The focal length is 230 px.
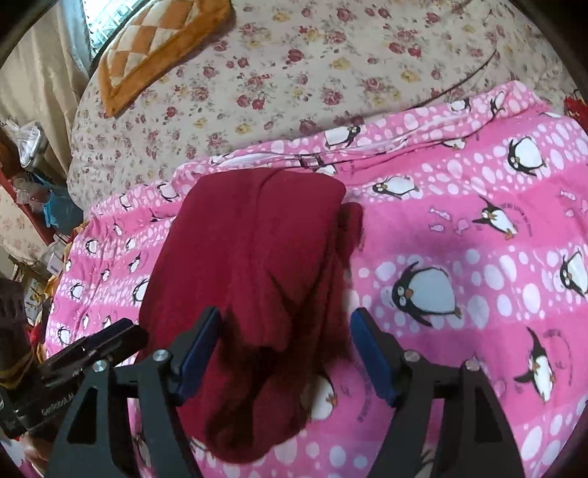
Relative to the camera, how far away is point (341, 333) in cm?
14.9

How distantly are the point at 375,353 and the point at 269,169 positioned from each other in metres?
0.188

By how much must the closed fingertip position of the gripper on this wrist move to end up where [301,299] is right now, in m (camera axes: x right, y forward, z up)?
(0.009, 0.007, 0.007)

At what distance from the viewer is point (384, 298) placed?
0.150 meters

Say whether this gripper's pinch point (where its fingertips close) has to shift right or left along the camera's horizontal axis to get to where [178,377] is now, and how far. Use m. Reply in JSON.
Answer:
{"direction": "left", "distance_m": 0.039}

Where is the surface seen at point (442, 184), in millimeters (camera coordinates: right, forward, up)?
(170, 190, 72)

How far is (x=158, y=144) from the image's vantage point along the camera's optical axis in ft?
1.235

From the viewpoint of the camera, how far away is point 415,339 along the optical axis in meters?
0.120

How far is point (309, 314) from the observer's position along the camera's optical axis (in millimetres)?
140

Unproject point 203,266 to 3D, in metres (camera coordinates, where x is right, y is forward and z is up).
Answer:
(-0.063, 0.168, -0.011)

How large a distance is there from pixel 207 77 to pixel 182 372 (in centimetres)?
43.5

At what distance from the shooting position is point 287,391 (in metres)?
0.116

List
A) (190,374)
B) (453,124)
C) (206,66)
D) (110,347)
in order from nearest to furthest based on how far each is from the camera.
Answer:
(190,374)
(110,347)
(453,124)
(206,66)

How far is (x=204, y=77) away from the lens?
0.976 ft

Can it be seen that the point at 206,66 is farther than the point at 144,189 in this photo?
No

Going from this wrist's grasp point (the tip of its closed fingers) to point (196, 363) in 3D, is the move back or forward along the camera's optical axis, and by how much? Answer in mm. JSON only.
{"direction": "back", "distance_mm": 50}

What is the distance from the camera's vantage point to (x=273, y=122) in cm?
28.5

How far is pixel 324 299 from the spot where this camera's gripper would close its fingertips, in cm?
3.3

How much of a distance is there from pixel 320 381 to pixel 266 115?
33.2 centimetres

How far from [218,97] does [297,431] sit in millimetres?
450

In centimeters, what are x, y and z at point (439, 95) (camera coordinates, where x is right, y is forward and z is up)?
(20.4, 18.8, 20.4)

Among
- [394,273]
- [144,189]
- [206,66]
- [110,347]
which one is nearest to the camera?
[110,347]

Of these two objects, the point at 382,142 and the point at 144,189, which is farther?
the point at 144,189

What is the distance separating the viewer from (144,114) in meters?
0.352

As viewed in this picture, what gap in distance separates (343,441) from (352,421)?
15 millimetres

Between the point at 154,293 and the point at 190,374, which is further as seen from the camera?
the point at 154,293

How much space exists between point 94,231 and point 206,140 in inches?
19.54
